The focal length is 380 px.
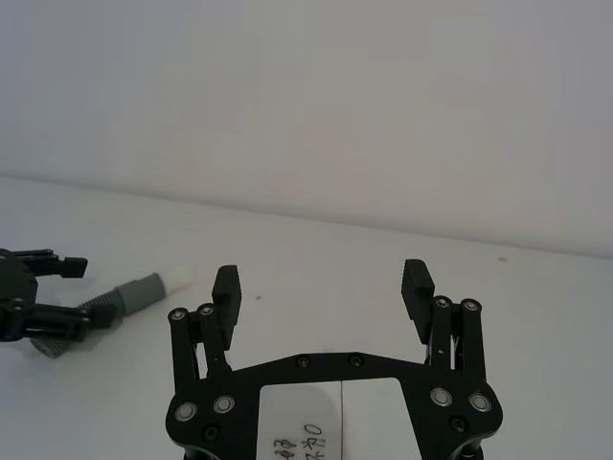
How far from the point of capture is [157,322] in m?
0.317

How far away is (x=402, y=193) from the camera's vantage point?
43.4cm

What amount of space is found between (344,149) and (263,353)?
0.238 meters

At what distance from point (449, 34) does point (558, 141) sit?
149mm

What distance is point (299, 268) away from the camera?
1.265ft

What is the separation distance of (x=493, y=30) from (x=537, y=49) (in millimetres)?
43

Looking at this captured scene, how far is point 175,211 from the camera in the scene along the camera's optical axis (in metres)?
0.471

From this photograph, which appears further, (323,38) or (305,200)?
(305,200)

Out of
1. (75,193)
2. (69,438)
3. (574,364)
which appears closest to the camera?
(69,438)

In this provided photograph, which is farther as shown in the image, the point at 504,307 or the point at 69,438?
the point at 504,307

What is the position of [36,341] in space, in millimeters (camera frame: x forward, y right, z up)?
(279, -203, -84)

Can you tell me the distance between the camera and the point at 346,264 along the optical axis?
39.4cm

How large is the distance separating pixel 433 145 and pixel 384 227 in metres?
0.117

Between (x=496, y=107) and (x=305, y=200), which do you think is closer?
(x=496, y=107)

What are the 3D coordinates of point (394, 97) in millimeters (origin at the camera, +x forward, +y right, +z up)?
(378, 86, 134)

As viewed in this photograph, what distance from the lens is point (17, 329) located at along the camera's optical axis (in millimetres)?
253

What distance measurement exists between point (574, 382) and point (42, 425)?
0.377m

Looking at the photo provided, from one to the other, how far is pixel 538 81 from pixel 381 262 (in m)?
0.225

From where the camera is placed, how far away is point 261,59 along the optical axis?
39.1cm

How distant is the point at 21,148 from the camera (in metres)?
0.533

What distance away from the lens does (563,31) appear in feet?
1.064

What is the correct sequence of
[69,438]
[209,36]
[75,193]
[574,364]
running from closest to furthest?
[69,438], [574,364], [209,36], [75,193]

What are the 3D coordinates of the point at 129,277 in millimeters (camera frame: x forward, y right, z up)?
(365, -174, -46)
